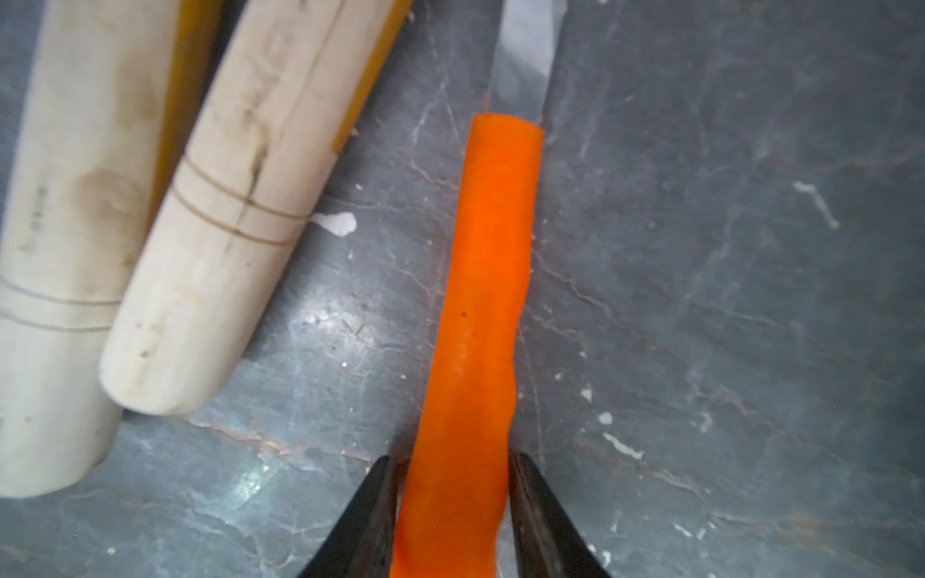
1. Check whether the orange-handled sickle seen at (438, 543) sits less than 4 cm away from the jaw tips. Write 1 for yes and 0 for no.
1
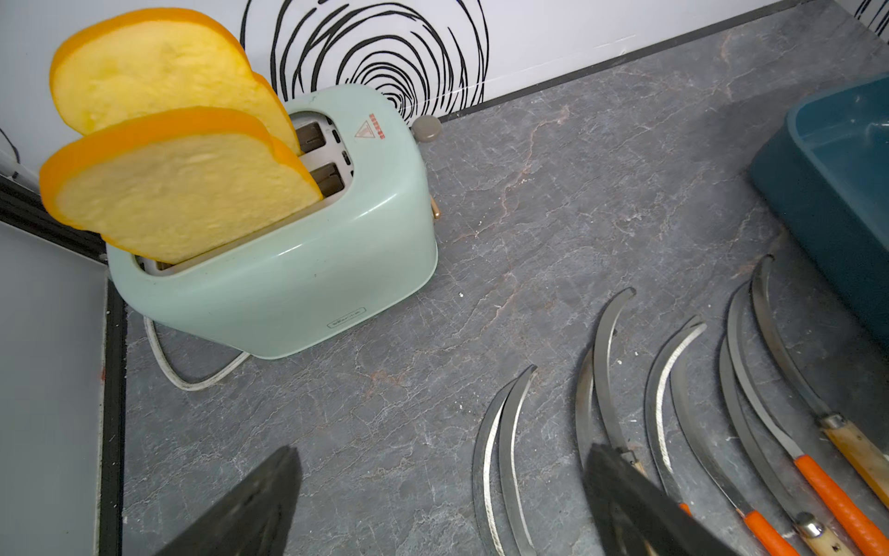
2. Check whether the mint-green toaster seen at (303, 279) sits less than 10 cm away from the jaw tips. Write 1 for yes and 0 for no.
0
